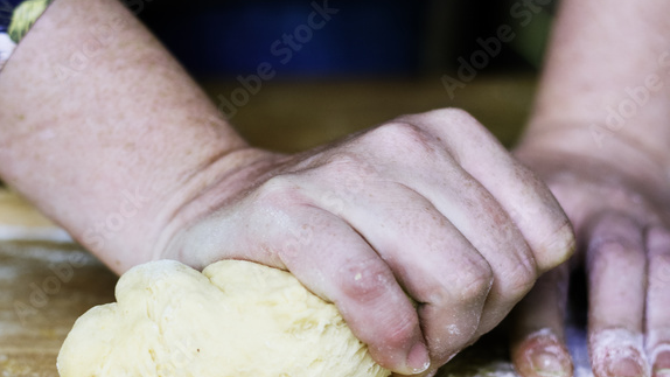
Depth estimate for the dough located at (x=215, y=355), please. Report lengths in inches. 24.0 inches
